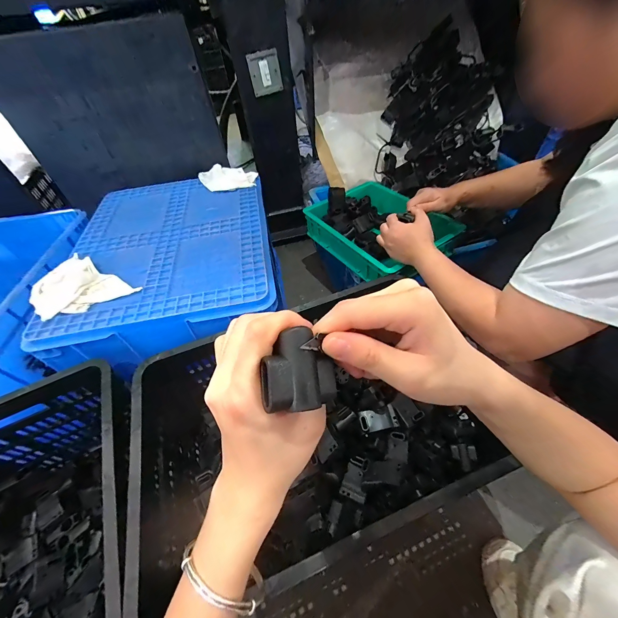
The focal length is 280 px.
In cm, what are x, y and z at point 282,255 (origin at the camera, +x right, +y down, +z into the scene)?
(-10.9, -21.6, 112.6)

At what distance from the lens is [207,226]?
2.217 ft

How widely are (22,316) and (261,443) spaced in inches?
27.77

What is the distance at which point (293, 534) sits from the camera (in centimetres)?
41.9

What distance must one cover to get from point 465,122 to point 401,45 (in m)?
0.340

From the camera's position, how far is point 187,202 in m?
0.746

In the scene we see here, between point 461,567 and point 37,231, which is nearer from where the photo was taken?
point 461,567

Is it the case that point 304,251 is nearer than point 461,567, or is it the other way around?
point 461,567

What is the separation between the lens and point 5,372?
53.0cm

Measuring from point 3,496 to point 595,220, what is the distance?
101.6cm

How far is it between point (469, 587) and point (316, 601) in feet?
0.882

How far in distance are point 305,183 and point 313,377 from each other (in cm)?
121.6

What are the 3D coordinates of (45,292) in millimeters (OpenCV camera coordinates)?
(-504, -32, 531)

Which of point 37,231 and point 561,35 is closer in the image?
point 561,35

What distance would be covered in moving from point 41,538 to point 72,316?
42.3 centimetres

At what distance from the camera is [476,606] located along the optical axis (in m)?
0.469

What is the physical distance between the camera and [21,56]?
23.37 inches

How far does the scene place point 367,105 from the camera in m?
0.981

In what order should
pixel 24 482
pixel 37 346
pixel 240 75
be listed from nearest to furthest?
pixel 37 346
pixel 24 482
pixel 240 75

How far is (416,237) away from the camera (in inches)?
20.21

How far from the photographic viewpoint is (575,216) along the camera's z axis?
31.1 centimetres

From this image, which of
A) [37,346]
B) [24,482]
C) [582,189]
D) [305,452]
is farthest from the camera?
[24,482]

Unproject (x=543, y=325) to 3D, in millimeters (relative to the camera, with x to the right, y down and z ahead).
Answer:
(296, 21, 351)
